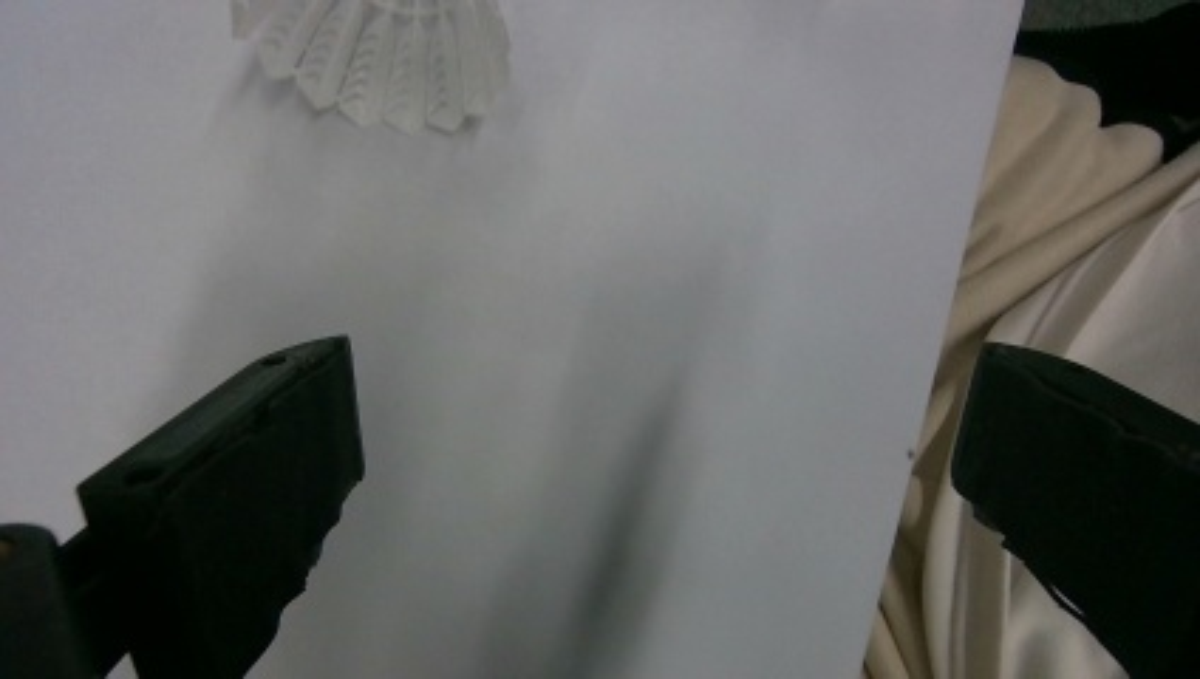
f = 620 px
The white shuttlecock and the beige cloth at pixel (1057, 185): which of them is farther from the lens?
beige cloth

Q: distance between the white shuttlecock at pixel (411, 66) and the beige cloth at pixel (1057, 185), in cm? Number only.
24.2

